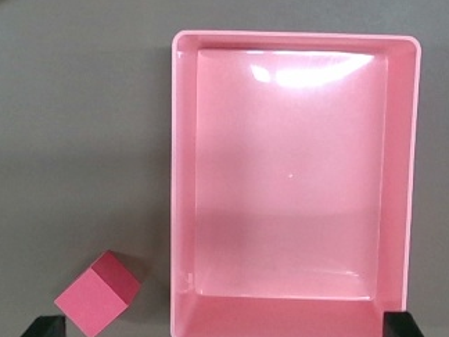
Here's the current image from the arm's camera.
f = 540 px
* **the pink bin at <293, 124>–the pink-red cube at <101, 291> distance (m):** 0.284
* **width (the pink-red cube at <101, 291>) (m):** 0.079
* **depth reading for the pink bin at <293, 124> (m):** 0.623
